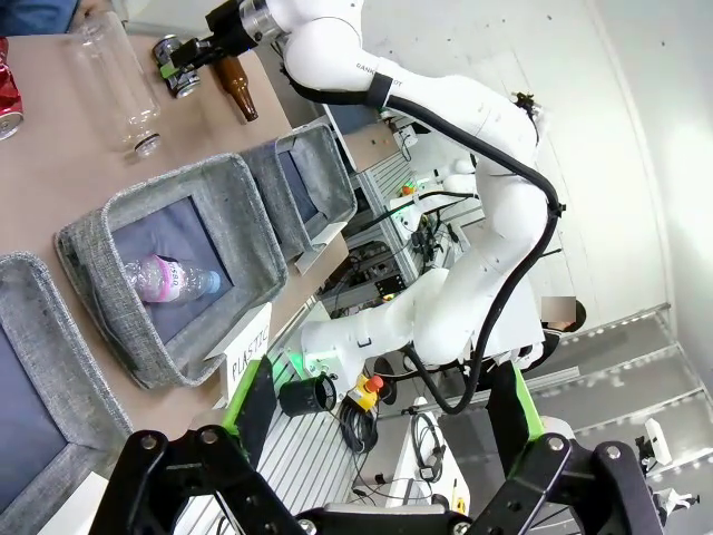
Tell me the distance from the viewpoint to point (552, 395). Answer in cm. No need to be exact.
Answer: Approx. 313 centimetres.
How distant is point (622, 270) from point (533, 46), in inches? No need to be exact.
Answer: Approx. 89 inches.
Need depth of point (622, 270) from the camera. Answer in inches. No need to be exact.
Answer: Approx. 132 inches.
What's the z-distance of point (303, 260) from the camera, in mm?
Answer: Approx. 810 millimetres.
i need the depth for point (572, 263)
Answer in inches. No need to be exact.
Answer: Approx. 138 inches.
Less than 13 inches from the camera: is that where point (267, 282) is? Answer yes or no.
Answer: No.
